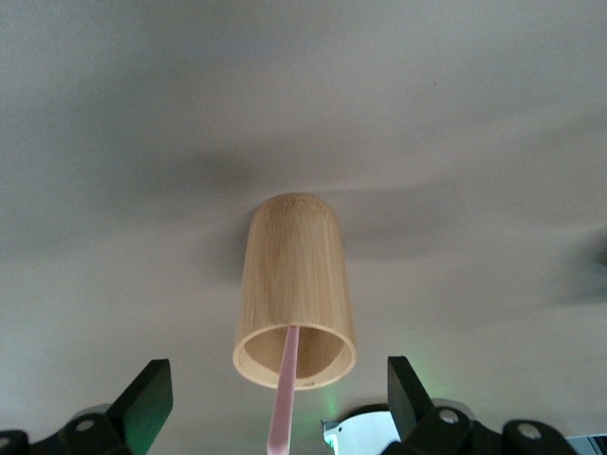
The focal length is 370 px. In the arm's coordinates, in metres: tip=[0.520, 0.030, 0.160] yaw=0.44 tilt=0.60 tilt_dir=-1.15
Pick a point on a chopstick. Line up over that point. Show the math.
Chopstick: at (289, 360)
Going straight down, the gripper lands at: (281, 362)
Error right in the image ≈ 0.003 m
Error up in the image ≈ -0.016 m
Image right, in the arm's axes = (cos(yaw), sin(yaw)) = (cos(0.44), sin(0.44)) = (0.905, 0.426)
Image up, in the arm's axes = (-sin(yaw), cos(yaw)) = (-0.426, 0.905)
Move = error right × image right + error up × image up = 0.003 × (0.905, 0.426) + (-0.016) × (-0.426, 0.905) = (0.010, -0.013) m
Goal = tip + move = (0.520, 0.030) + (0.010, -0.013) = (0.530, 0.017) m
Distance to move = √(0.010² + (-0.013)²) = 0.016 m
Lined up to begin with (within 0.02 m)? 0.016 < 0.02, so yes
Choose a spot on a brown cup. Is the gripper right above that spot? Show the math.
Brown cup: at (293, 276)
Going straight down, the gripper lands at: (281, 362)
Error right in the image ≈ 0.003 m
Error up in the image ≈ -0.026 m (measured in the arm's xy plane; from this camera angle, the point appears above the landing spot)
Image right, in the arm's axes = (cos(yaw), sin(yaw)) = (cos(0.44), sin(0.44)) = (0.905, 0.426)
Image up, in the arm's axes = (-sin(yaw), cos(yaw)) = (-0.426, 0.905)
Move = error right × image right + error up × image up = 0.003 × (0.905, 0.426) + (-0.026) × (-0.426, 0.905) = (0.014, -0.022) m
Goal = tip + move = (0.520, 0.030) + (0.014, -0.022) = (0.534, 0.008) m
Distance to move = √(0.014² + (-0.022)²) = 0.026 m
Lined up (within 0.02 m)? 0.026 ≥ 0.02, so no
